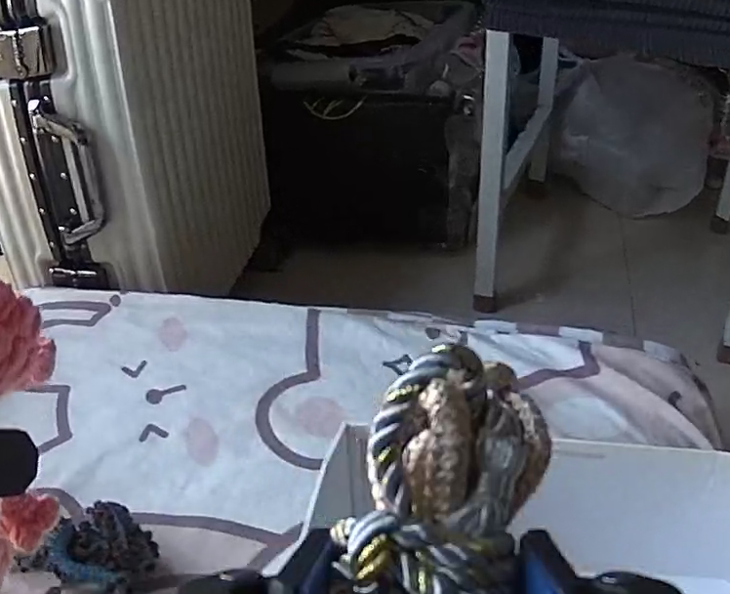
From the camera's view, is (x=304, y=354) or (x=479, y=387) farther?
(x=304, y=354)

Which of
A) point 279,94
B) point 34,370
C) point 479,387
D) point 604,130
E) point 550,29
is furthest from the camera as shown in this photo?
point 604,130

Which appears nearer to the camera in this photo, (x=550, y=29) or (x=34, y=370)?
(x=34, y=370)

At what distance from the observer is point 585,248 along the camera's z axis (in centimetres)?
109.5

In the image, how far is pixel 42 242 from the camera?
757mm

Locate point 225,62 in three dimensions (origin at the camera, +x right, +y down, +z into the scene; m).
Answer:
(-0.172, -0.286, 0.842)

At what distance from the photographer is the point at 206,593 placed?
0.089m

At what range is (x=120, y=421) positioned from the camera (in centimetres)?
57.5

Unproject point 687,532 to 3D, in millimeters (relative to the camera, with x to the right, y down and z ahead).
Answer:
(197, 143, 397)

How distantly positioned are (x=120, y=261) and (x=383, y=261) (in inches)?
17.11

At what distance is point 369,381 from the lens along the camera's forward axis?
0.599m

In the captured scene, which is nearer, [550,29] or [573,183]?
[550,29]

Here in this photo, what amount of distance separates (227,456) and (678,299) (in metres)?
0.722

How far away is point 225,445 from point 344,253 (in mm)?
583

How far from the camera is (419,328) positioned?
0.647 metres

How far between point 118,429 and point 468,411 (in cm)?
49.7

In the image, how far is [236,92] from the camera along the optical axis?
88.5cm

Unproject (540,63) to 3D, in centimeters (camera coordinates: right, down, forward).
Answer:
(29.2, -40.5, 117.8)

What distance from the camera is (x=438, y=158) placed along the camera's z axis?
99.4cm

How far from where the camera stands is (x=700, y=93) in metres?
1.138

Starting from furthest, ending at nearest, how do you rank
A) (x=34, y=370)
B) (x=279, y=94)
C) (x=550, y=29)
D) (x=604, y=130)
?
(x=604, y=130)
(x=279, y=94)
(x=550, y=29)
(x=34, y=370)

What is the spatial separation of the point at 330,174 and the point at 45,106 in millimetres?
469

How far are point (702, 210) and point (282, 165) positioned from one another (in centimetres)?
73.1
